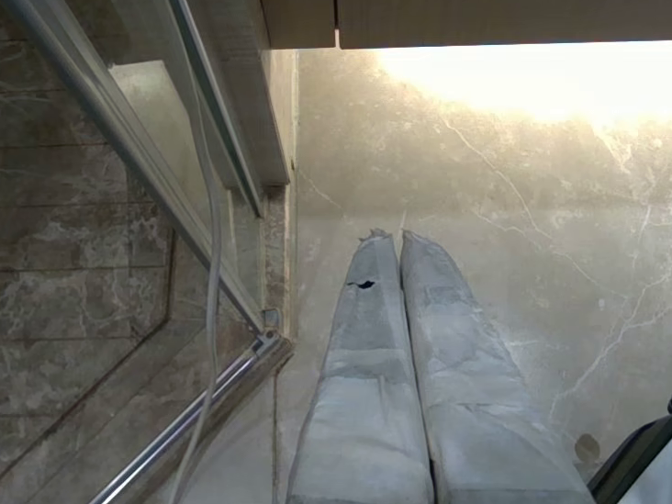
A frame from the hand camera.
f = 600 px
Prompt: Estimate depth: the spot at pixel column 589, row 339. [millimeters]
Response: 655 millimeters.

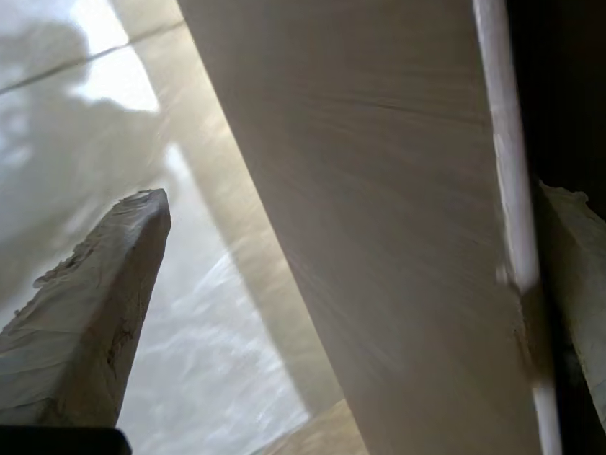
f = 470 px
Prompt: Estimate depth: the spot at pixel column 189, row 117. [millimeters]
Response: 491 millimeters.

